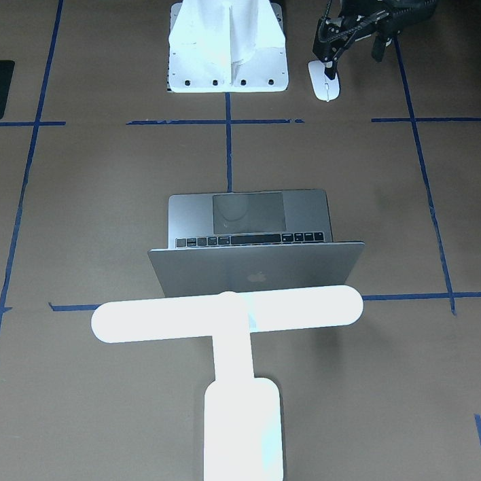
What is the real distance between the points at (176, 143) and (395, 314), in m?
0.551
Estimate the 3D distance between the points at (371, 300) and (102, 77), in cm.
74.4
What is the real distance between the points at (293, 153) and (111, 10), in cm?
57.9
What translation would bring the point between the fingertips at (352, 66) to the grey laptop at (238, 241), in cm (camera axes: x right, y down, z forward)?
-19.2, 28.5, 11.0
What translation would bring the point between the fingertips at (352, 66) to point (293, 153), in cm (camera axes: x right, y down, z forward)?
-8.3, 10.1, 20.6
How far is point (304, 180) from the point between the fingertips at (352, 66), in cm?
25.0
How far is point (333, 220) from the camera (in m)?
0.911
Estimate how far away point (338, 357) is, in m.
0.807
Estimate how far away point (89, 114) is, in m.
0.988
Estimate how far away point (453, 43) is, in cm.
112.3
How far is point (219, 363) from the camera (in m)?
0.443
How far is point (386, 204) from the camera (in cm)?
93.3
